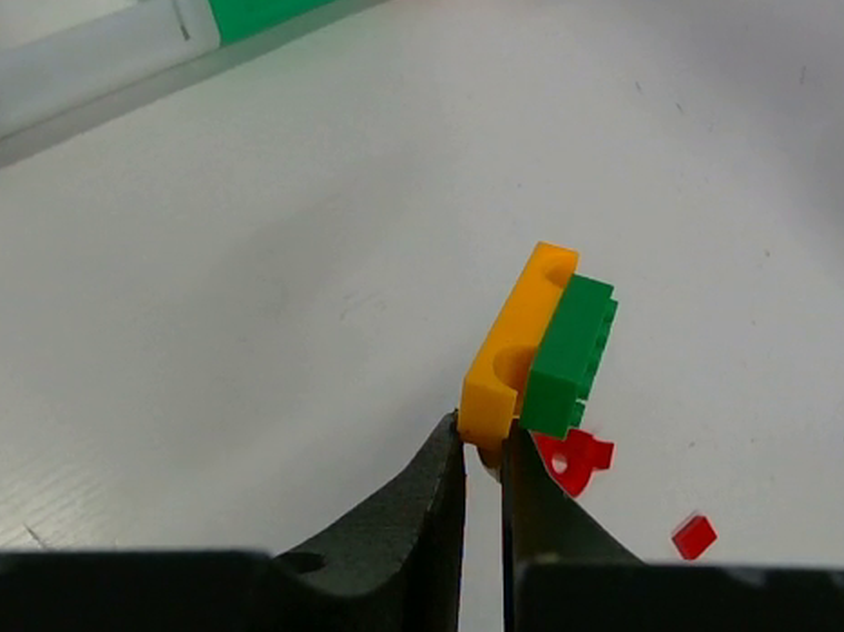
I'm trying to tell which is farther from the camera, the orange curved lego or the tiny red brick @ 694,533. The tiny red brick
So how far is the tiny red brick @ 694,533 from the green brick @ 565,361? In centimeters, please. 32.9 centimeters
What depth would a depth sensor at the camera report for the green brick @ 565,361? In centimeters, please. 12.7 centimeters
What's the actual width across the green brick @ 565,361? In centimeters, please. 1.2 centimeters
